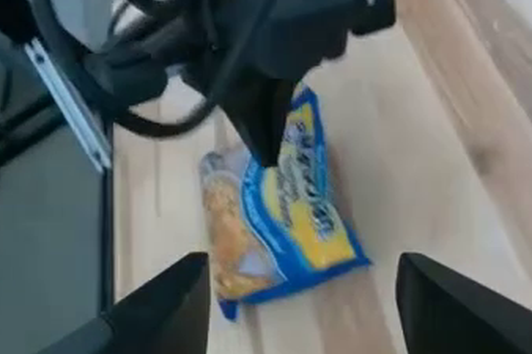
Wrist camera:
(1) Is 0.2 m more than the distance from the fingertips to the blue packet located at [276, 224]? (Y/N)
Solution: N
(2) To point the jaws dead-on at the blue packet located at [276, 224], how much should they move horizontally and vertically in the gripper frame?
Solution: right by 0.001 m, then down by 0.094 m
